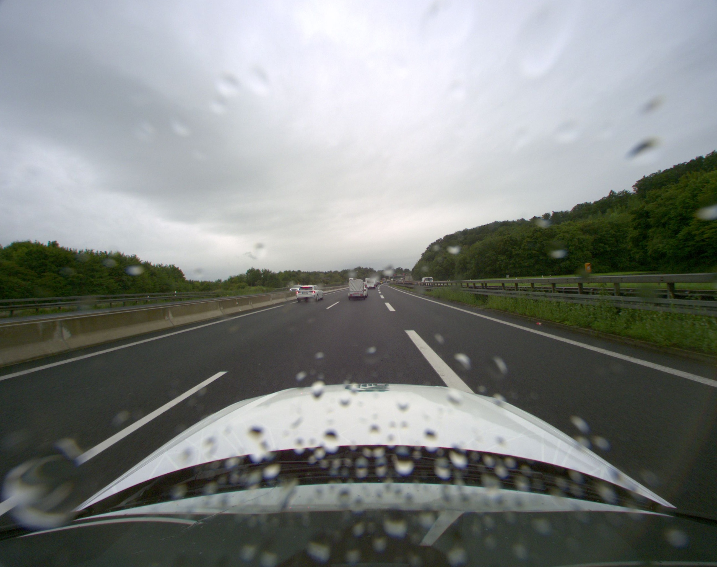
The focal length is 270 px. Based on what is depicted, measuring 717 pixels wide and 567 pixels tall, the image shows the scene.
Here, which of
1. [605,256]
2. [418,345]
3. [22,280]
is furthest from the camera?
[605,256]

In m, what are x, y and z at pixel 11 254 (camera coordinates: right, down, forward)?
(-65.78, -5.03, 50.14)

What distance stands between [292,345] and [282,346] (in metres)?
0.28

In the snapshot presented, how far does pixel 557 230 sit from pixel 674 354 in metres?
88.8

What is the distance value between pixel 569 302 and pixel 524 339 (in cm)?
380

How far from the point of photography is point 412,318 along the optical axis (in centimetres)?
1129

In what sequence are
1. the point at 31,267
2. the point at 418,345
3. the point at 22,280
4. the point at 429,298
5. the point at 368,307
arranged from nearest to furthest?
the point at 418,345
the point at 368,307
the point at 429,298
the point at 22,280
the point at 31,267

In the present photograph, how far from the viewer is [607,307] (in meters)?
7.71

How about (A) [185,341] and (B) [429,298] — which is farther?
(B) [429,298]

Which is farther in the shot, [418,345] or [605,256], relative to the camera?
[605,256]

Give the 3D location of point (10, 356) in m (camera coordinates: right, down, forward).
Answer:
(-7.41, 1.54, 5.63)

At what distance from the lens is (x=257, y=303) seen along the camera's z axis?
18.4 metres

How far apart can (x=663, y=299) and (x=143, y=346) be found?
12.7m

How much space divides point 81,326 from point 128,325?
1.38 m

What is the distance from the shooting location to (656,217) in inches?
1372

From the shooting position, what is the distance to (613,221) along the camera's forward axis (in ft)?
239

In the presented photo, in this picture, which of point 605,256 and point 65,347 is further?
point 605,256

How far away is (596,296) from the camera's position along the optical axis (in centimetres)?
803

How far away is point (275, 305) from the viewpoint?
20283mm

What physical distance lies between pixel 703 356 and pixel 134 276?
8772cm

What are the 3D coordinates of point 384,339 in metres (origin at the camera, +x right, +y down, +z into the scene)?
(0.57, 1.53, 7.30)

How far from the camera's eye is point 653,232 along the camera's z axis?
35420 mm

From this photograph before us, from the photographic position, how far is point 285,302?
23.5 meters
